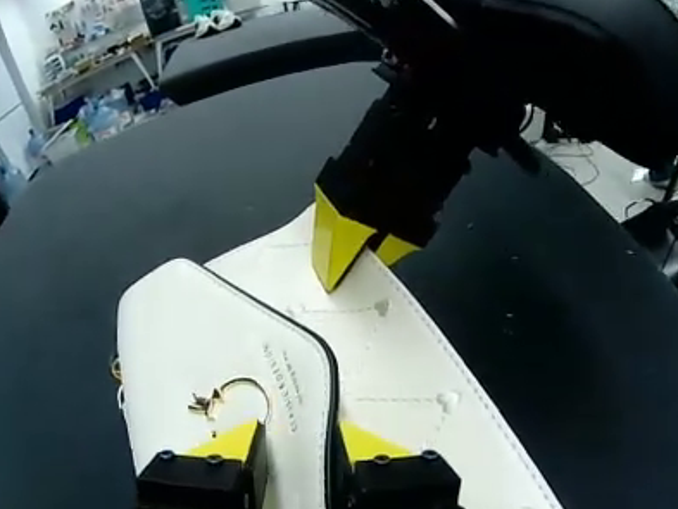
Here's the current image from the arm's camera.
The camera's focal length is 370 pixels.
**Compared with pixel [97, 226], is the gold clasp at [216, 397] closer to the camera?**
Yes.

